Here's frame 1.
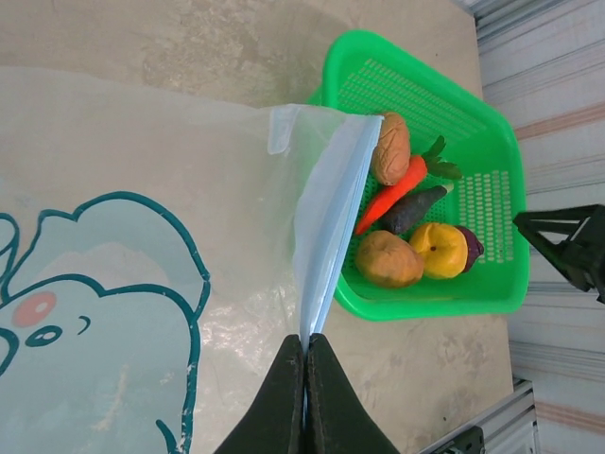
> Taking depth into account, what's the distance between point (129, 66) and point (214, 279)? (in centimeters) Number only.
19.0
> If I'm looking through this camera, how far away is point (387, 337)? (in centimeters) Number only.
45.7
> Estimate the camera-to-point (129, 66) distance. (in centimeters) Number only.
30.1
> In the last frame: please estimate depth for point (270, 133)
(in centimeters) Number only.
36.8
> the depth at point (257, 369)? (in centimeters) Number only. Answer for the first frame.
32.1
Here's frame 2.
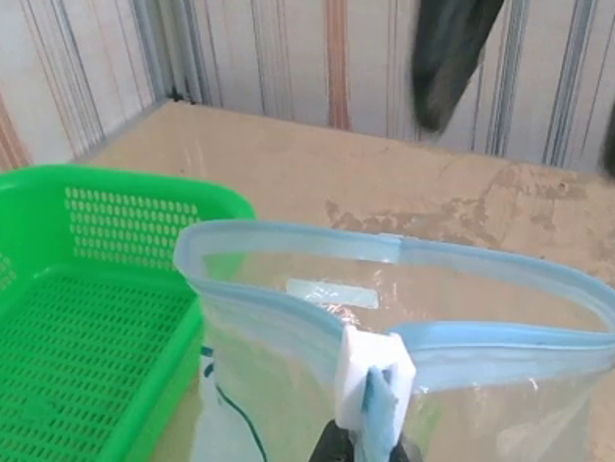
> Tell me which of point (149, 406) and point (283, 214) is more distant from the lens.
point (283, 214)
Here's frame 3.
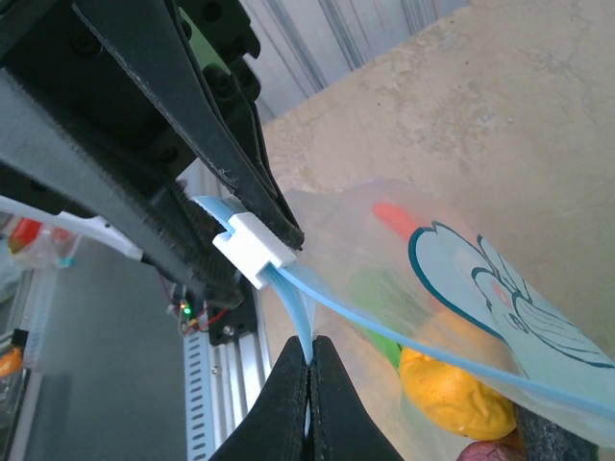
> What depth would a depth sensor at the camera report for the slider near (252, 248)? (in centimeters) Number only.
8.7
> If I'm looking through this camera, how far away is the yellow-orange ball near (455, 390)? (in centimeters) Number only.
22.1
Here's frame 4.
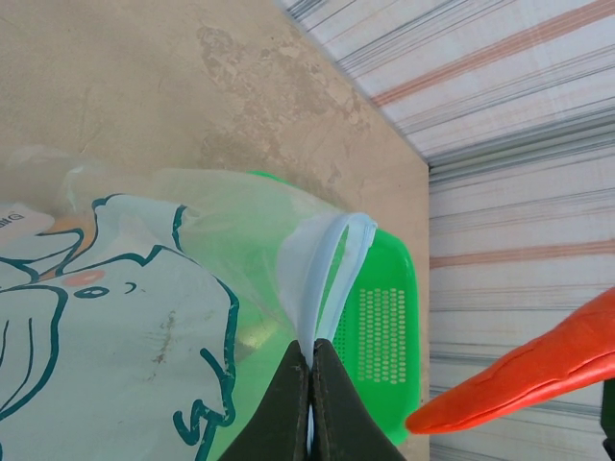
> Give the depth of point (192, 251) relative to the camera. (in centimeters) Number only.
30.1
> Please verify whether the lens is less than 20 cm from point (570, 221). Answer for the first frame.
no
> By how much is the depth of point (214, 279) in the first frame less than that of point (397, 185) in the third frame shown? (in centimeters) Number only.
14.2
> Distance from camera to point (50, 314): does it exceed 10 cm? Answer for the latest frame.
yes
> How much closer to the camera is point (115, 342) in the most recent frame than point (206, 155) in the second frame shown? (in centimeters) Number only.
45.4
